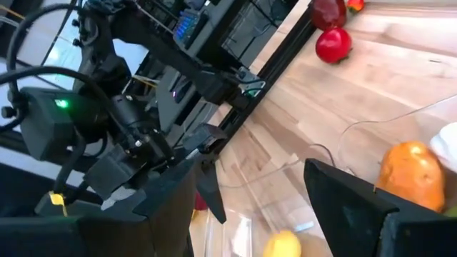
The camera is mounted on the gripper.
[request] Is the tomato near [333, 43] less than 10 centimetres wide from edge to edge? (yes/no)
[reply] yes
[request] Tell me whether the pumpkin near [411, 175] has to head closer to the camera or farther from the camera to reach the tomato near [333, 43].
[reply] farther
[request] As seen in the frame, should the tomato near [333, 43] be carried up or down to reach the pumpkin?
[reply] down
